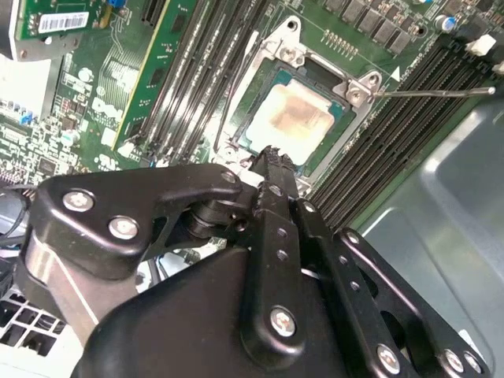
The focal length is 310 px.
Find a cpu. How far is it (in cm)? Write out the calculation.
Pixel: (293, 119)
Edge pixels: (259, 106), (319, 143)
Apparent size = sqrt((319 - 259)**2 + (143 - 106)**2) = 70 px
True size ~ 4.3 cm
Distance = focal length * true size / apparent size = 310 * 4.3 / 70 = 19.0 cm
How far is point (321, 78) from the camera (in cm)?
17.9
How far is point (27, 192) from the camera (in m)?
0.231
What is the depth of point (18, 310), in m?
0.226
